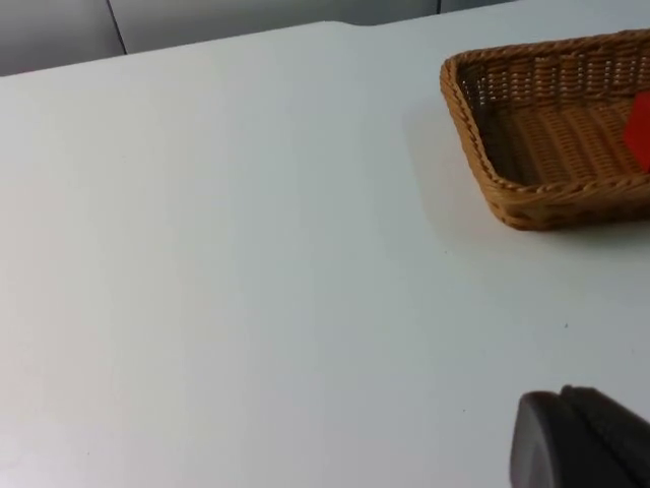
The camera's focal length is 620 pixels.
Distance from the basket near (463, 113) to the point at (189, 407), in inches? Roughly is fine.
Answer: About 13 inches
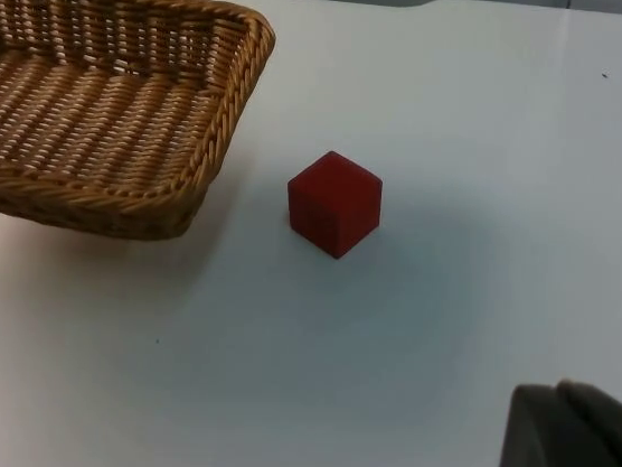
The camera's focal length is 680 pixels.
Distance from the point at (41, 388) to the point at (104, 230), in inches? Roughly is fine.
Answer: About 5 inches
